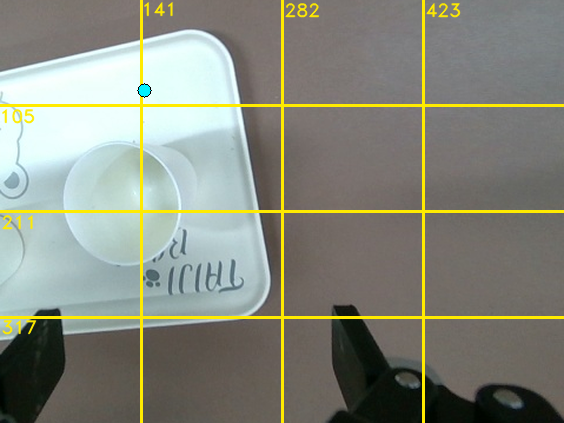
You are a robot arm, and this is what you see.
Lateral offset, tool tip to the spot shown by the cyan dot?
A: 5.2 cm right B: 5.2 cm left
B
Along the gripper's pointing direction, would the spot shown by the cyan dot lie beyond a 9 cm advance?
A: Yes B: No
A
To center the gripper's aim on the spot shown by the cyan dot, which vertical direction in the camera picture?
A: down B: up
B
